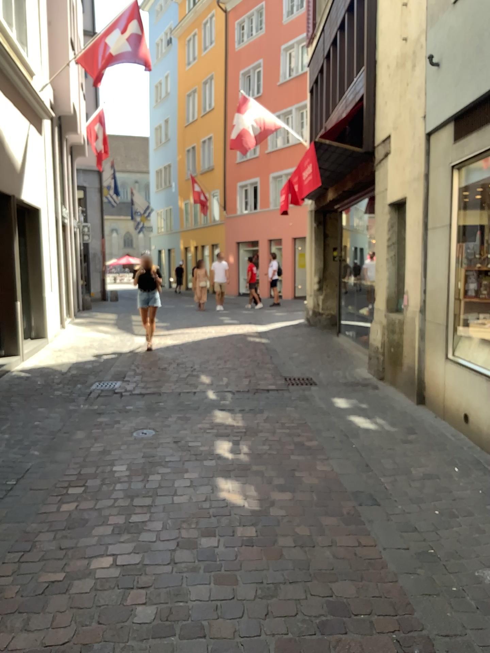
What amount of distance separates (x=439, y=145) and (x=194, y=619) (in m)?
4.21

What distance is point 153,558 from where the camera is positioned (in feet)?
8.52

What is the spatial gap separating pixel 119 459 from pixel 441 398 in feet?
9.15

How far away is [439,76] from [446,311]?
1977 mm

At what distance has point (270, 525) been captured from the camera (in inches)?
115

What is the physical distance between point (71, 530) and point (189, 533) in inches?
24.8

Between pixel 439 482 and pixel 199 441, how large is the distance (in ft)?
5.94

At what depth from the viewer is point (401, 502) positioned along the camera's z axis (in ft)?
10.7

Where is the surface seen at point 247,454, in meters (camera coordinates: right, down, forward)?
(0.01, 0.96, 4.06)

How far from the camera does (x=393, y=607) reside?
226 centimetres

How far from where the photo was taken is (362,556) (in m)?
2.64

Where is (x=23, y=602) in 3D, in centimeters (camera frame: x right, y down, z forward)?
(-93, 116, 230)

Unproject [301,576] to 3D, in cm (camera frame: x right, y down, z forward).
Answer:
(25, 112, 245)

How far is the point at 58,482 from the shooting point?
358 centimetres

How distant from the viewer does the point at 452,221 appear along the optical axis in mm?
4609

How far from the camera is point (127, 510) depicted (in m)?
3.12

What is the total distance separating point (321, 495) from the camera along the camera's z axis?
335 cm
